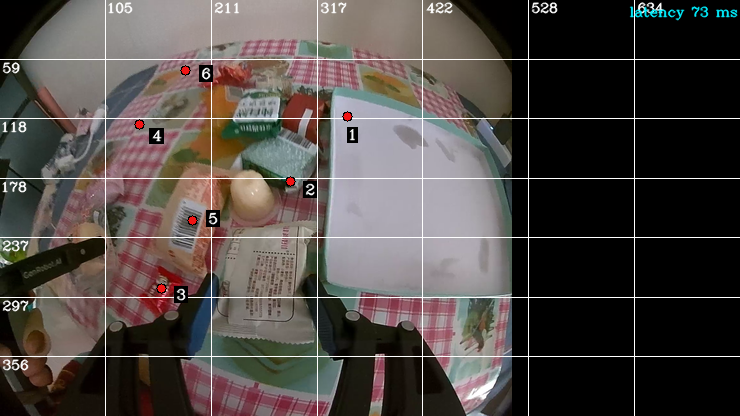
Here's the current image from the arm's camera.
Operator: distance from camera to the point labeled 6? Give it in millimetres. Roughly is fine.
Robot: Approx. 327 millimetres
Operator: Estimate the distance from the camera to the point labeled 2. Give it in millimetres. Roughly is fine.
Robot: Approx. 155 millimetres
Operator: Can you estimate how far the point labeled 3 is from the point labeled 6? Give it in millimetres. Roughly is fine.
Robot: Approx. 460 millimetres
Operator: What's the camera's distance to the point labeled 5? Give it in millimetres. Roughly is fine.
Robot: Approx. 146 millimetres
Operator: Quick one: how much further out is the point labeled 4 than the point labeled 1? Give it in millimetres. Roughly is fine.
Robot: Approx. 77 millimetres
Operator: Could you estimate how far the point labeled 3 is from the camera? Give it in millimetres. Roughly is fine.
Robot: Approx. 145 millimetres
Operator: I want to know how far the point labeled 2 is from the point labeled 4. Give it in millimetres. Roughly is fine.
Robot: Approx. 308 millimetres
